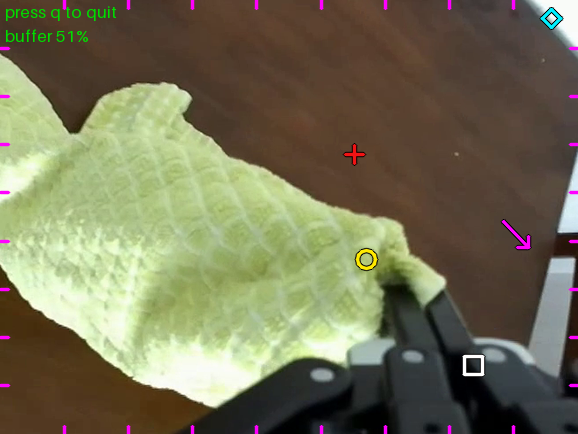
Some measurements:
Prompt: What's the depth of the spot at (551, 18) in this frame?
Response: about 78 centimetres

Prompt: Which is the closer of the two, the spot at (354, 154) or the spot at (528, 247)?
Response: the spot at (354, 154)

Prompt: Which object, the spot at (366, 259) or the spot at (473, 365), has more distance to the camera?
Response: the spot at (366, 259)

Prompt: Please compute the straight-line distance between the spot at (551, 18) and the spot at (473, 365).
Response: about 76 centimetres

